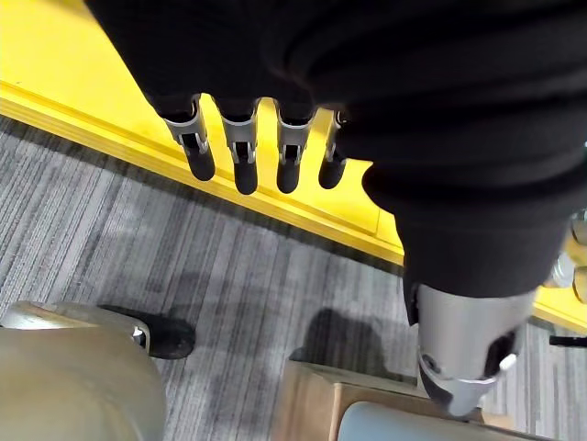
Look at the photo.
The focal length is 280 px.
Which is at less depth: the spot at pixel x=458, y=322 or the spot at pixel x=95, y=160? The spot at pixel x=458, y=322.
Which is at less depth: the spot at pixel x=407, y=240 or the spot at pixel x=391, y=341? The spot at pixel x=407, y=240.
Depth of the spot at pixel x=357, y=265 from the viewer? 67.5 cm.
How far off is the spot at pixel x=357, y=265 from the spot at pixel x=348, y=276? 3.7 cm.
